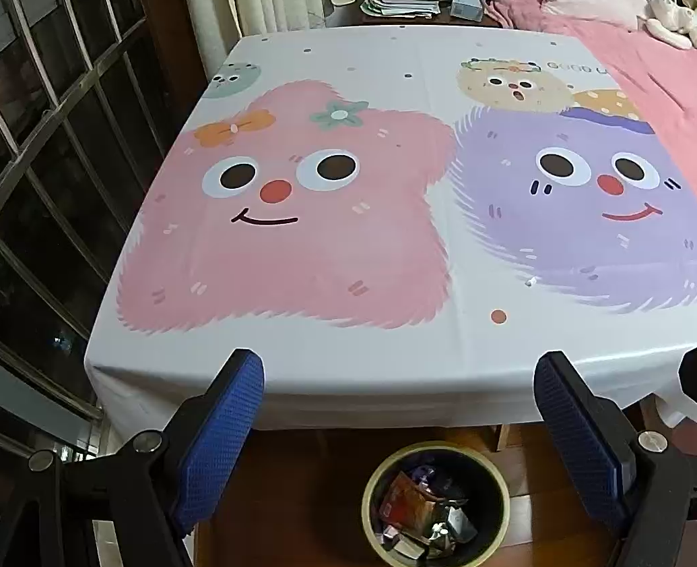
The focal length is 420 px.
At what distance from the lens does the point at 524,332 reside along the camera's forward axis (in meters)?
0.354

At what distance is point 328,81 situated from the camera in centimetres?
63.1

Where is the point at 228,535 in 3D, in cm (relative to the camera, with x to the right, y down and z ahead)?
(-30.9, 62.8, 86.4)

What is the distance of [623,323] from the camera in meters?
0.342

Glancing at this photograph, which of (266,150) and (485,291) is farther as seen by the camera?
(266,150)

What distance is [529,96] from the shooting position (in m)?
0.570

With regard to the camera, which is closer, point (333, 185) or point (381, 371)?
point (381, 371)

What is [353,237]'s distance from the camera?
0.435m

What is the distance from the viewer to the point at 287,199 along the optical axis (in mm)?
478

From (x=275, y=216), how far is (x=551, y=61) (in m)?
0.606

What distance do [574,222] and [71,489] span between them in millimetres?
484

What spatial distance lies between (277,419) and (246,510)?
2.215ft

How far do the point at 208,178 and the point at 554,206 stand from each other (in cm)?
43.7

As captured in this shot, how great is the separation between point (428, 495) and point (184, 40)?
119.1 centimetres

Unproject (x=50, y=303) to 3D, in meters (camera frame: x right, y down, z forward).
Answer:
(-0.600, 0.055, 0.674)

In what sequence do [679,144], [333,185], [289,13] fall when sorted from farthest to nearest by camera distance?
[289,13], [679,144], [333,185]

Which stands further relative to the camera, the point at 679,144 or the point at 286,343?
the point at 679,144

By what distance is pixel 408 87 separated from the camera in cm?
60.1

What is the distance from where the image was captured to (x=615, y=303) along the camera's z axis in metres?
0.356

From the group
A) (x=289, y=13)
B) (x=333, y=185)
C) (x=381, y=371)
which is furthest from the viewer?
(x=289, y=13)

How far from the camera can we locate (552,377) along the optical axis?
0.105 m

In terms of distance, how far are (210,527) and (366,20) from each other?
1.676m

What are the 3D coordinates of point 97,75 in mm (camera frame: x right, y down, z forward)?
(-574, -438, 713)
